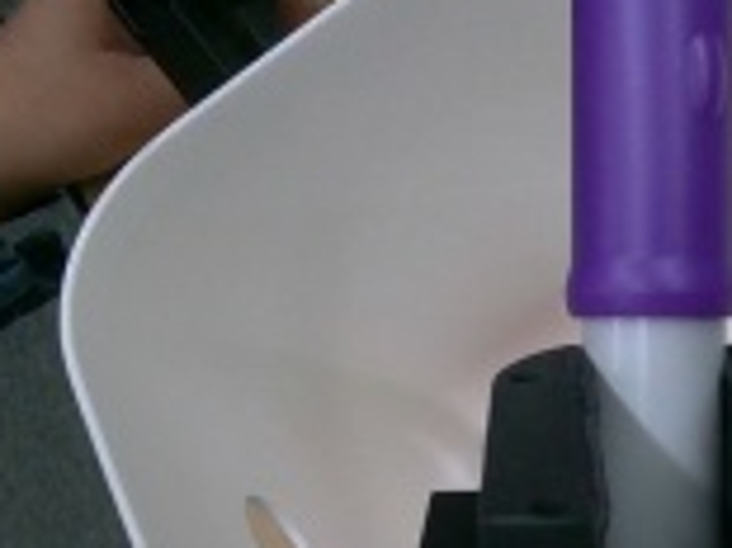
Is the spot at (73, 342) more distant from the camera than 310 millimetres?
No.

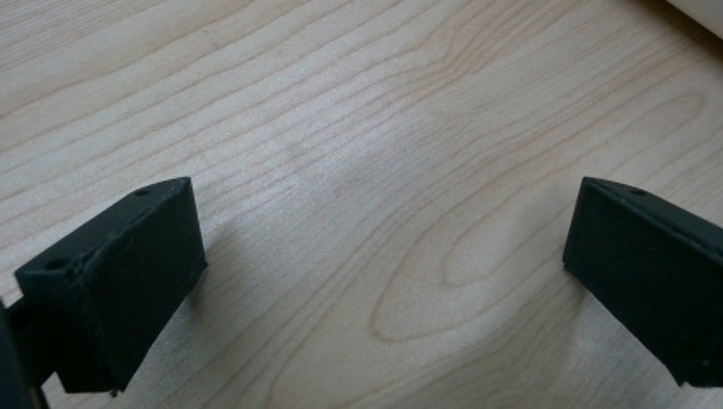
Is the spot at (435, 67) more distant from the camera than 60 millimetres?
Yes.

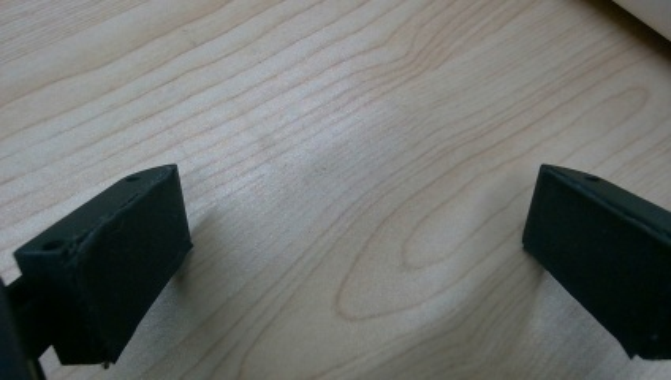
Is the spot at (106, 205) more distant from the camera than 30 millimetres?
Yes.

